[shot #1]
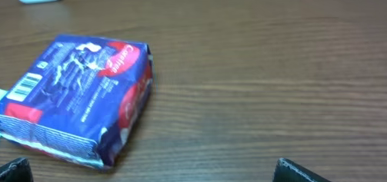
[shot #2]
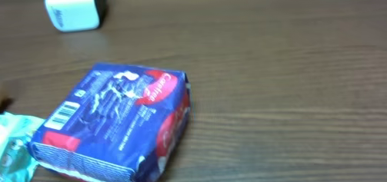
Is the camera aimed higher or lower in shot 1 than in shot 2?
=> lower
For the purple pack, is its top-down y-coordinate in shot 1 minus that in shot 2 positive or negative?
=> negative
